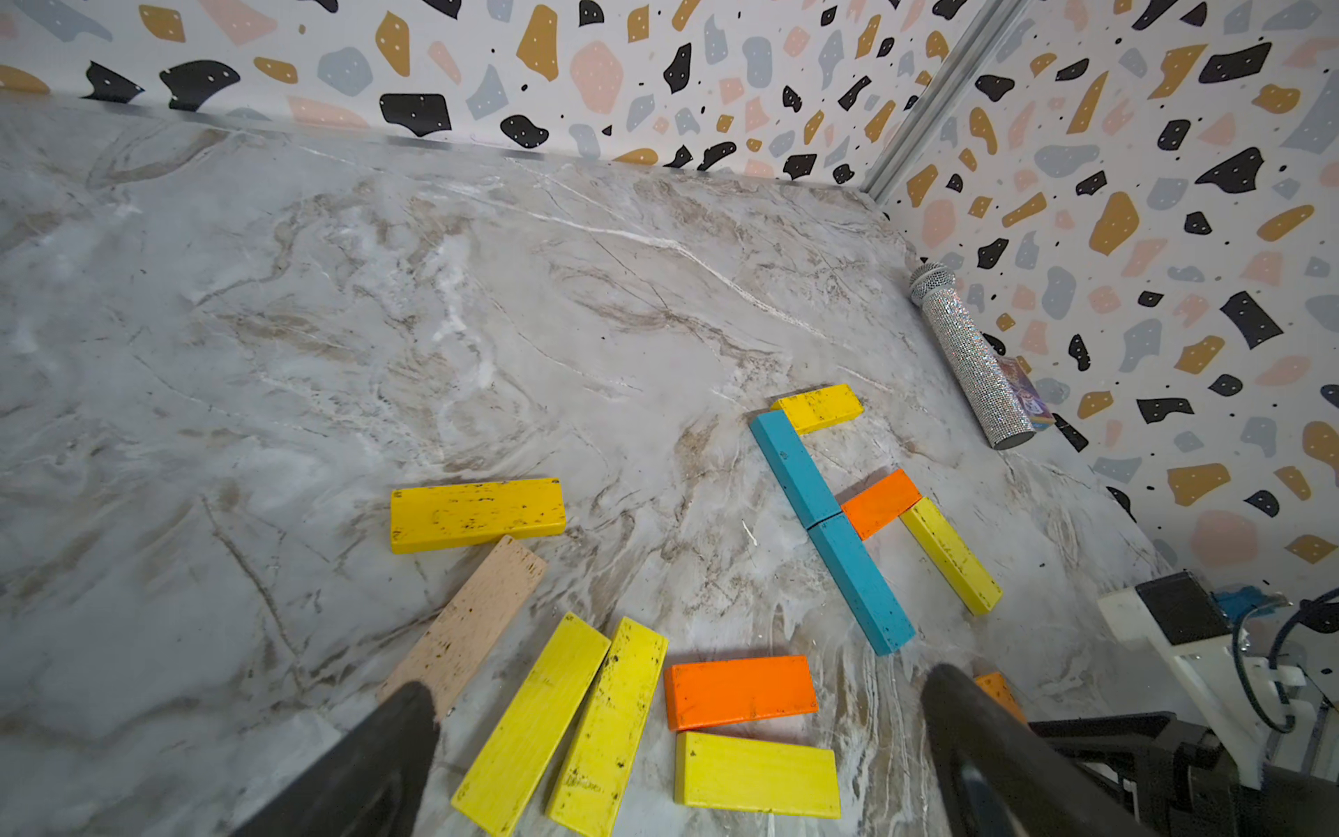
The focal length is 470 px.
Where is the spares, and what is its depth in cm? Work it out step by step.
Location: (565, 724)
Edges: (506, 710), (560, 742)
Span in the image = sqrt((560 - 506)^2 + (742 - 710)^2) = 63 px
Actual span ≈ 2.9 cm
Distance from the camera = focal length * actual span / span in the image = 470 * 2.9 / 63 = 21.6 cm
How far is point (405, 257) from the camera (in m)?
0.342
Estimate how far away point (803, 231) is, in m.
0.580
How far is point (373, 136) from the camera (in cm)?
39.8
